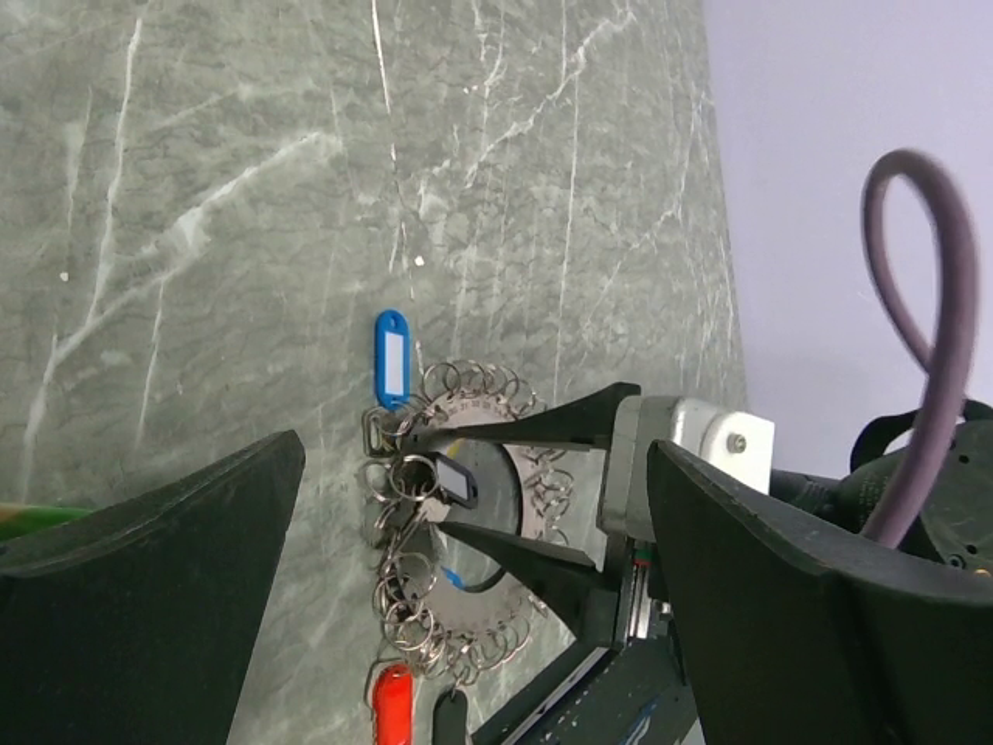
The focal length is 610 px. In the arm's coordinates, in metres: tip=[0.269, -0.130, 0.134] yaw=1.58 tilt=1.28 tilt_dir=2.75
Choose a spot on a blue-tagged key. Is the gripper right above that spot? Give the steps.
Blue-tagged key: pixel (391, 325)
Going straight down, the gripper lands at: (213, 463)
Offset right in the picture ≈ 0.080 m
Offset up in the picture ≈ 0.072 m
Picture right, in the arm's axes = (cos(yaw), sin(yaw)) = (cos(1.58), sin(1.58)) = (-0.009, 1.000)
Picture up, in the arm's axes = (-sin(yaw), cos(yaw)) = (-1.000, -0.009)
Move = offset right * picture right + offset up * picture up = 0.080 * (-0.009, 1.000) + 0.072 * (-1.000, -0.009) = (-0.073, 0.079) m
Target = tip + move = (0.269, -0.130) + (-0.073, 0.079) = (0.196, -0.051) m
Length of the move = sqrt((-0.073)^2 + 0.079^2) = 0.108 m
Lined up (within 0.02 m)? 0.108 >= 0.02, so no
